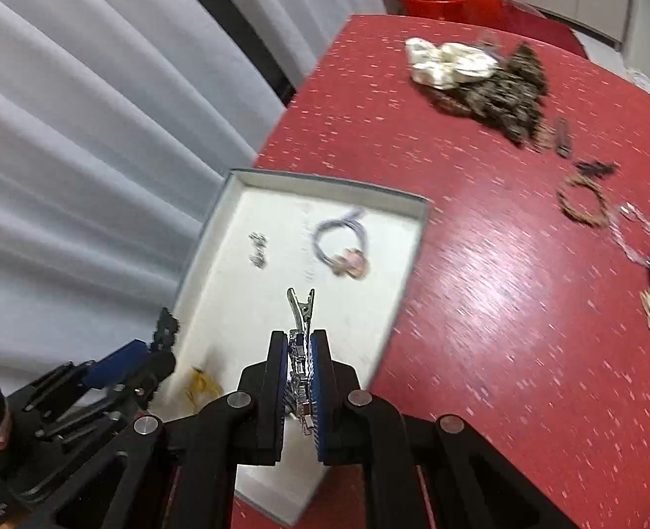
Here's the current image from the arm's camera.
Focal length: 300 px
Which is farther from the spot the photo was taken from, the point at column 156, row 81 or the point at column 257, row 352?
Answer: the point at column 156, row 81
What distance separates the point at column 454, row 152 from the camera? [metres]
Answer: 0.26 m
Which one is deeper in the image, the point at column 530, row 143 or the point at column 512, row 442?
Answer: the point at column 530, row 143
